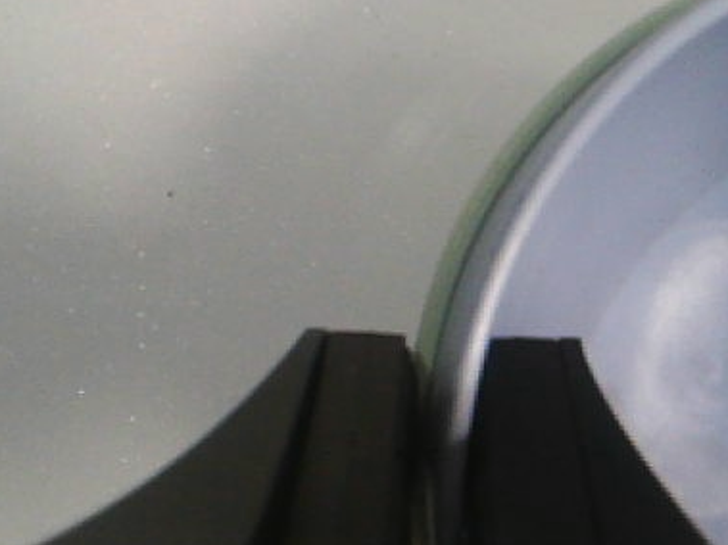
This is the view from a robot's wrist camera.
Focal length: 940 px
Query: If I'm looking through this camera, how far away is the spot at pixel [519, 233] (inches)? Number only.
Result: 4.2
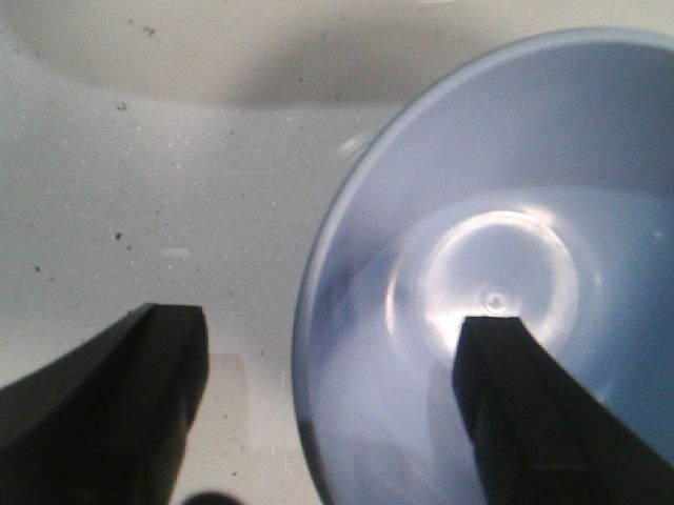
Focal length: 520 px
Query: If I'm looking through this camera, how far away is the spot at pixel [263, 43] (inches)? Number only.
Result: 6.2
